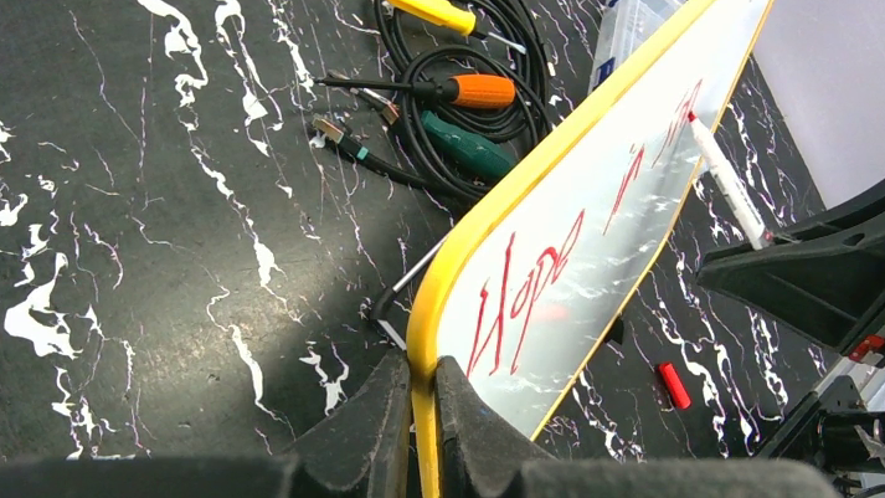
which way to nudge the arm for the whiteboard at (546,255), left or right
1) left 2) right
2

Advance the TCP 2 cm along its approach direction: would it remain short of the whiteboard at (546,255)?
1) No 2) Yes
2

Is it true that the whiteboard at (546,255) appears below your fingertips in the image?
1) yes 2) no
2

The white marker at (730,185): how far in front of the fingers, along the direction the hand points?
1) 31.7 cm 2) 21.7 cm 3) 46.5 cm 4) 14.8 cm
4

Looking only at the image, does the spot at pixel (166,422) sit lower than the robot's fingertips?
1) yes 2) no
1

